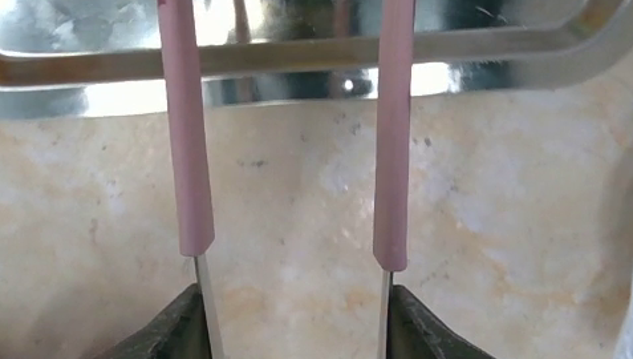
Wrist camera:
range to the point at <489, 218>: 231 mm
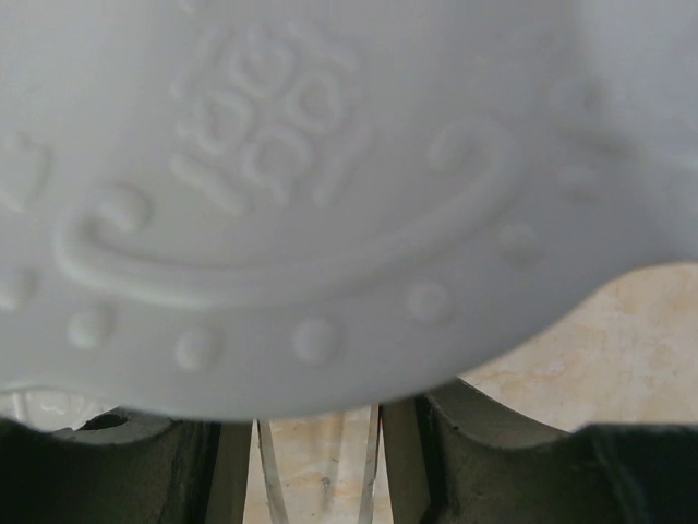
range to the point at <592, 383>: 186 mm
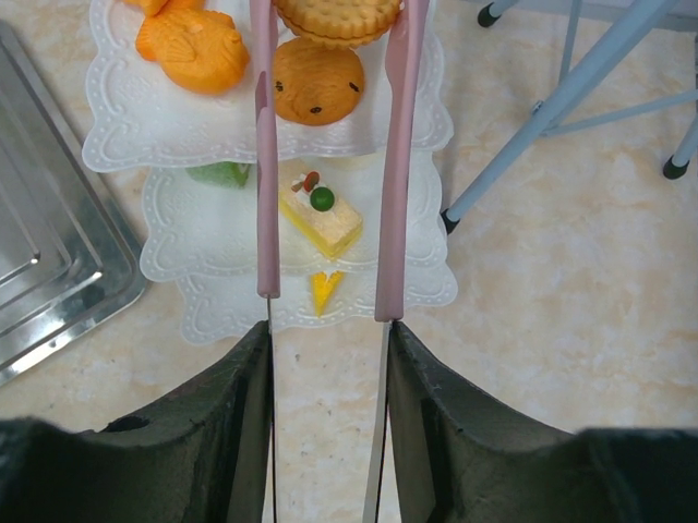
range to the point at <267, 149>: 138 mm
